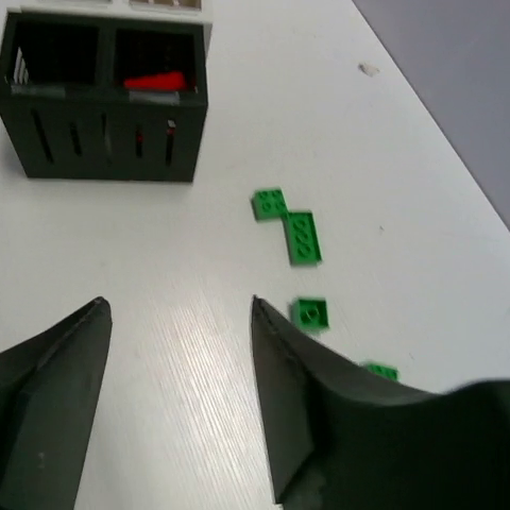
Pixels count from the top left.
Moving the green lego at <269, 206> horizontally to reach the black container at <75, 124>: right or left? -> left
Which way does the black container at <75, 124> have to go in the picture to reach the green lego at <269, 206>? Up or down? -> down
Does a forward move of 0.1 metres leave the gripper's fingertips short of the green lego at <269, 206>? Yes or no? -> Yes
